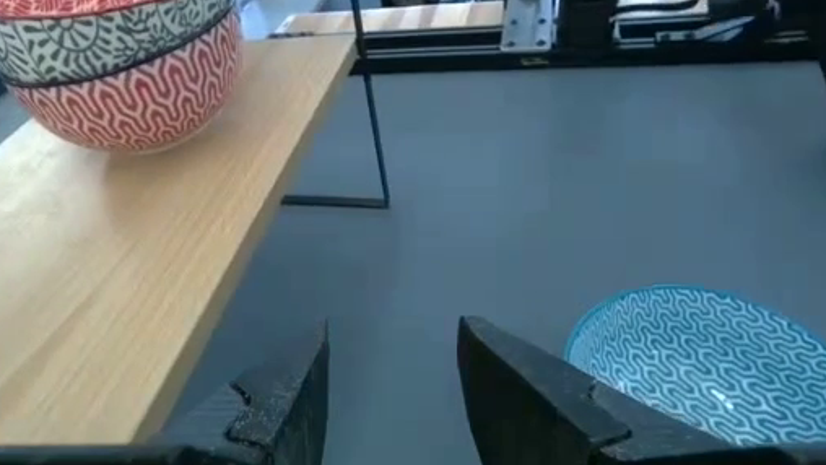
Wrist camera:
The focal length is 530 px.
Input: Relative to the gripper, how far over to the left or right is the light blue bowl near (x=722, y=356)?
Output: 18.1 cm right
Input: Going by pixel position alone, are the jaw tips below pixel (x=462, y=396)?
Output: no
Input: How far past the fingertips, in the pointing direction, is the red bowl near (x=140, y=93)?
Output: approx. 13.9 cm
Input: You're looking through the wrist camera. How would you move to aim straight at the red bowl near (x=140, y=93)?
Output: 9.9 cm left, then 4.1 cm up
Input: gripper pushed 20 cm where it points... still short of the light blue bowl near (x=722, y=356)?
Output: no
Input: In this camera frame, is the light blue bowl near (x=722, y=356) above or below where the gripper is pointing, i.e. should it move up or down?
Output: down
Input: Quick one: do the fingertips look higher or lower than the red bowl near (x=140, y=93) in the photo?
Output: lower
